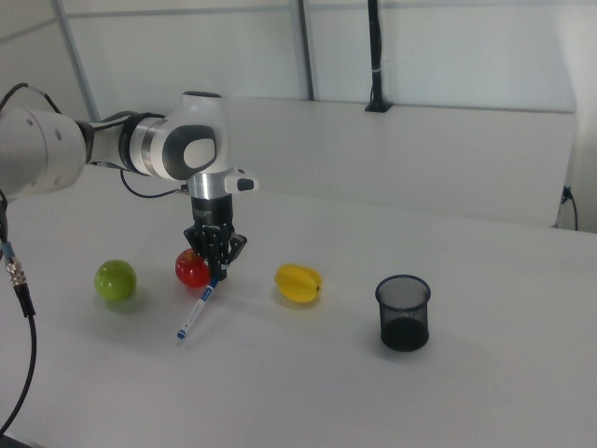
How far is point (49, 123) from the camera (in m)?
0.697
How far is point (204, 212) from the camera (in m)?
1.022
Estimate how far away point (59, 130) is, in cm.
70.3
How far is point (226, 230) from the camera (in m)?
1.047
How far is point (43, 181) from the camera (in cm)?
70.5
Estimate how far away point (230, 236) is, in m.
1.056
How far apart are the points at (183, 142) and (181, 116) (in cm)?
5.4
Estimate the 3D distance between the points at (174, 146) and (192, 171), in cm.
5.5
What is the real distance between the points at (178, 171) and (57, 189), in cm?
21.2
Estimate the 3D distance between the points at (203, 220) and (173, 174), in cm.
14.6
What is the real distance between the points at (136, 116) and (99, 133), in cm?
7.7
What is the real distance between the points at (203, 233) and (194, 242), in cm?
4.2
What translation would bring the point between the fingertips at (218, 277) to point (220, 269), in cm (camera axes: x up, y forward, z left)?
1.8, -2.3, -0.7
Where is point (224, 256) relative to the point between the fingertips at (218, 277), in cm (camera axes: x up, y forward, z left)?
4.4, -2.8, -1.5
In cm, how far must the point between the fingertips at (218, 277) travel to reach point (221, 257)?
6.0
